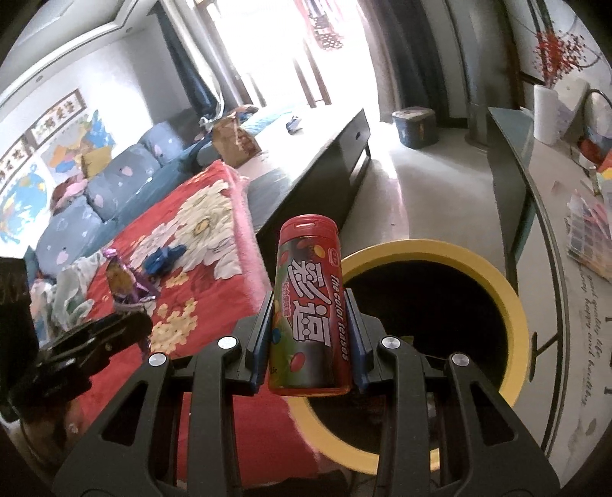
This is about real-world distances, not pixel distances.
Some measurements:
The spot at pixel (298, 134) and the spot at pixel (279, 274) sit about 116.3 cm from each other.
The spot at pixel (357, 320) and the spot at pixel (427, 112) sit about 175.5 cm from each other.
The spot at pixel (308, 82) and the spot at pixel (252, 109) sit about 66.8 cm from each other.
Seen from the camera, the spot at pixel (297, 202) lies at a depth of 74.6 cm.
Of the spot at pixel (427, 112) and the spot at pixel (252, 109), the camera is farther from the spot at pixel (252, 109).
Weighing the spot at pixel (298, 134) against the spot at pixel (308, 82) for camera distance, the nearer is the spot at pixel (298, 134).
The spot at pixel (357, 320) appears at a camera distance of 9.2 cm.
The spot at pixel (279, 274) lies at roughly 11.3 cm from the camera.
